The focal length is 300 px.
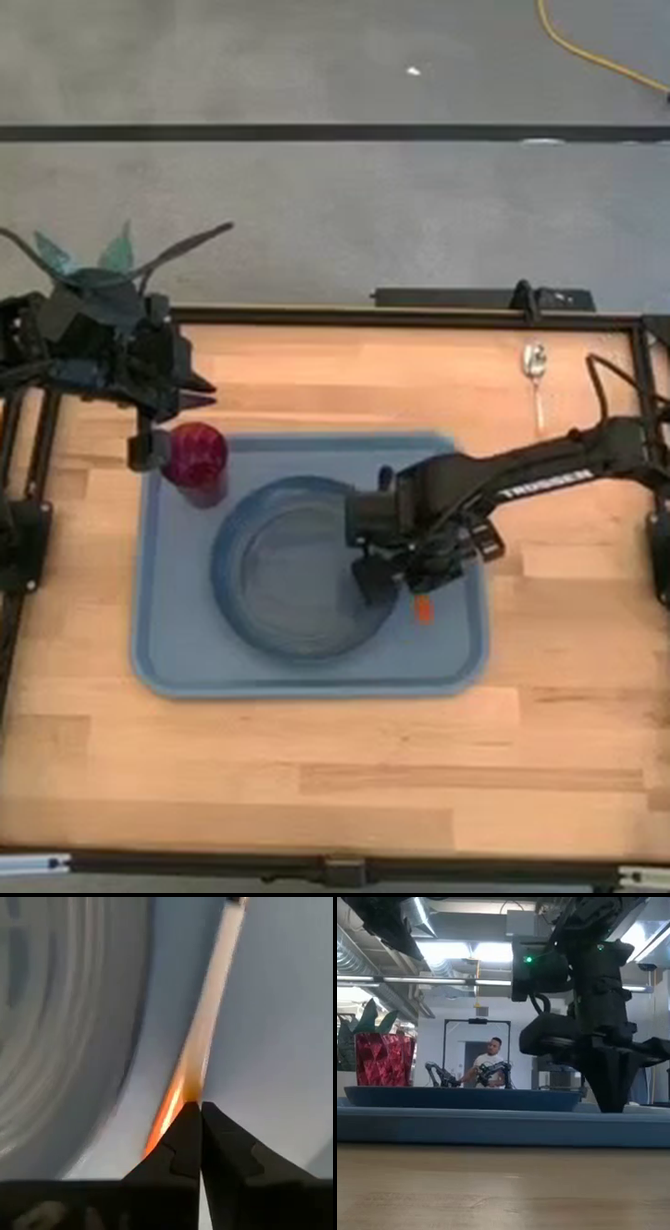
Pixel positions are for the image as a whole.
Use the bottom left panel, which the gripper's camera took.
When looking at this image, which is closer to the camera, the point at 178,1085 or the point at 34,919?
the point at 34,919

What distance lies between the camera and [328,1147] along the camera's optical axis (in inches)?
5.18

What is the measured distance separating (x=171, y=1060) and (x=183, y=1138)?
0.052m

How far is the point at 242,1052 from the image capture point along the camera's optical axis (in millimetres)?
115

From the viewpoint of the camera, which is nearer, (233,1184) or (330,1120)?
(233,1184)

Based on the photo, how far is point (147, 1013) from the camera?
0.373 ft

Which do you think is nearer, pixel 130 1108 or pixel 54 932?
pixel 54 932

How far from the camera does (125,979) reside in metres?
0.108

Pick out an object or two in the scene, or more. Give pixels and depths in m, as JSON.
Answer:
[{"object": "fork handle", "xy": [198, 1055], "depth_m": 0.118}]

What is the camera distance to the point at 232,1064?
4.61 inches

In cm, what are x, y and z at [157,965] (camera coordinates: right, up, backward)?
(-0.3, 3.4, -10.5)

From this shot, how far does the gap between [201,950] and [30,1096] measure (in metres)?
0.101

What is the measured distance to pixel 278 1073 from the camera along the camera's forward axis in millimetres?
117

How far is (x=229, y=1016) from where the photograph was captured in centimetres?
10.9

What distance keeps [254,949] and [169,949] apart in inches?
1.10

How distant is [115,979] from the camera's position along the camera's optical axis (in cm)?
10.9

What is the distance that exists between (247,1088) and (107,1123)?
68 mm

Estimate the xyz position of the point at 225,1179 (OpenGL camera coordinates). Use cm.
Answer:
(1.4, -2.7, -6.9)
